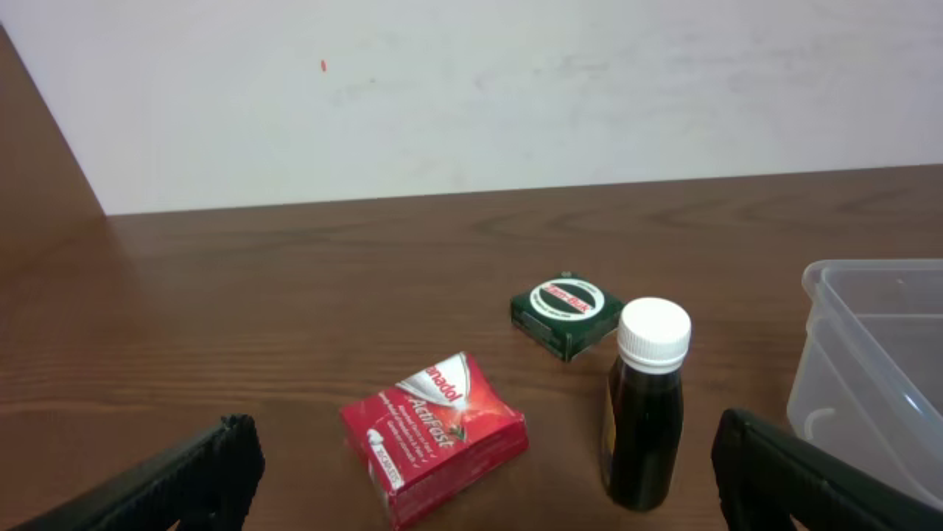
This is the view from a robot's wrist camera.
Which side of the white ribbed cap located at (653, 322) is its far side from the gripper, right or left, as the camera sees it? right
Suppose the container located at (865, 398) moved straight down the image without any sideways drift. Would it end up in the right half of the frame? yes
If I push the white ribbed cap located at (653, 322) from its left side, will it move away from the centre or toward the centre of the photo? away from the centre
If this photo were flipped top to bottom, which half would the part of the container located at (865, 398) appear in, left or right? right
